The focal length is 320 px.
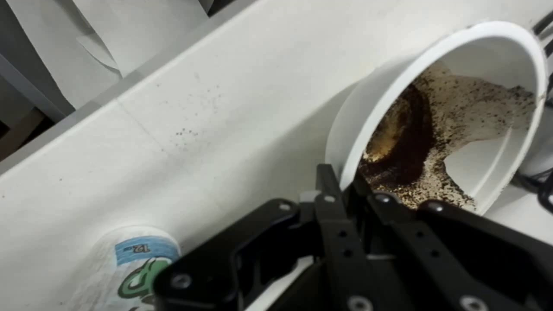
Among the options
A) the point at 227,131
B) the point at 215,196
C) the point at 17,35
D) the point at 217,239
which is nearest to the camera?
the point at 217,239

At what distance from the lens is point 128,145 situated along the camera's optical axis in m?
0.187

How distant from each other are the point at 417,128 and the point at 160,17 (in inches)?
19.84

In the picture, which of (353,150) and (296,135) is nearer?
(353,150)

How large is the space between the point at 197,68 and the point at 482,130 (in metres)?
0.178

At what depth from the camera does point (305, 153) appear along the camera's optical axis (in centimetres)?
22.1

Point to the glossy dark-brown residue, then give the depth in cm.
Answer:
(403, 149), 21.2 cm

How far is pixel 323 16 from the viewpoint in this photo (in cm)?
17.7

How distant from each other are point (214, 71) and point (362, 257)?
13.1cm

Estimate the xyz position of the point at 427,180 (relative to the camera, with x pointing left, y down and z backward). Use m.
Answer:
(-0.100, 0.016, -0.213)

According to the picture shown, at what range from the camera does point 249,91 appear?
0.188 meters

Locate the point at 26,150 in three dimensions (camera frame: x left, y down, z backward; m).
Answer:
(0.154, -0.004, -0.193)

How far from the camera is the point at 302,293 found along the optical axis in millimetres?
83

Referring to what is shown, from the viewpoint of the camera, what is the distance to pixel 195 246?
0.240 metres

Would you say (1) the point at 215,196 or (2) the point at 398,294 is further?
(1) the point at 215,196

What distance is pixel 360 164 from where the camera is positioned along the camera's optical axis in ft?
0.680

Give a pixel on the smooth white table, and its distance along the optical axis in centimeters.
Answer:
(250,112), 19.5 centimeters

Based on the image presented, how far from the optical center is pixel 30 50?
44.7cm

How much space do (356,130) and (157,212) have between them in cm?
14.7
